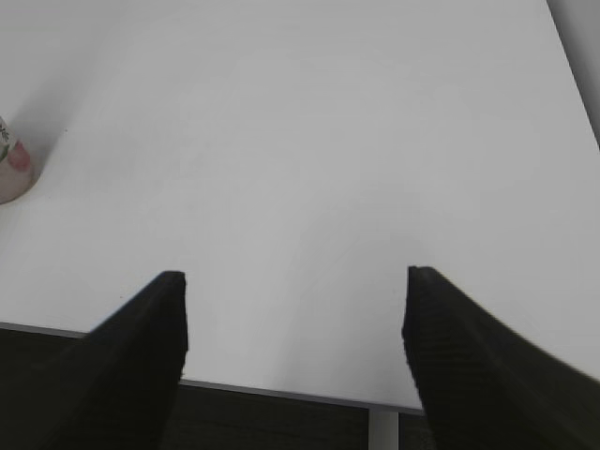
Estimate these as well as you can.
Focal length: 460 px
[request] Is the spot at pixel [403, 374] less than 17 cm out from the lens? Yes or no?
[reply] No.
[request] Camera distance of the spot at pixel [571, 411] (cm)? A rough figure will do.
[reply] 6 cm.
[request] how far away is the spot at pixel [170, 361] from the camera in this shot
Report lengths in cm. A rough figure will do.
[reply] 10 cm.
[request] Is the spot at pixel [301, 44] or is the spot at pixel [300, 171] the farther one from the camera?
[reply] The spot at pixel [301, 44].
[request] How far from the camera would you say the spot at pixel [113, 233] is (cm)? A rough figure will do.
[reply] 39 cm.
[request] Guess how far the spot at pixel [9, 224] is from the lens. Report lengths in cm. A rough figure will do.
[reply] 39 cm.
